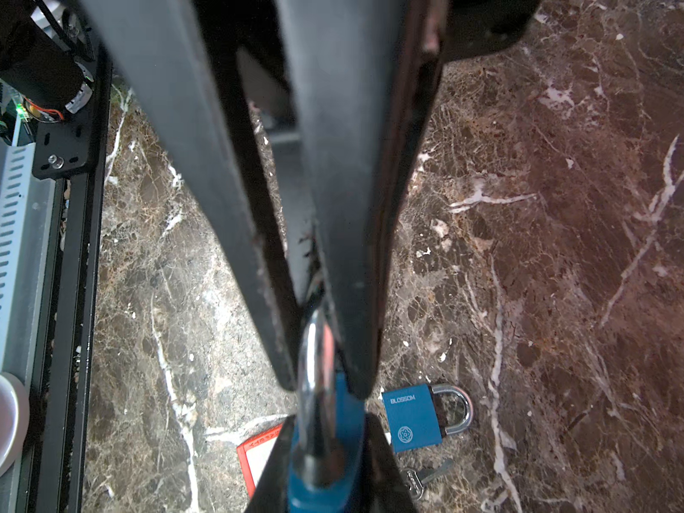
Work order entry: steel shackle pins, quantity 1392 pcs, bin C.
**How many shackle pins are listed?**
The work order lists 1392 pcs of steel shackle pins.

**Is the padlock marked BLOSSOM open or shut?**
Its shackle looks shut.

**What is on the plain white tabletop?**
The tabletop isn't plain white; it's brown with pale veins.

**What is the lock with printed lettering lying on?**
A marble-patterned surface.

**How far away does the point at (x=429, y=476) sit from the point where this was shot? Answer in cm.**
20.8

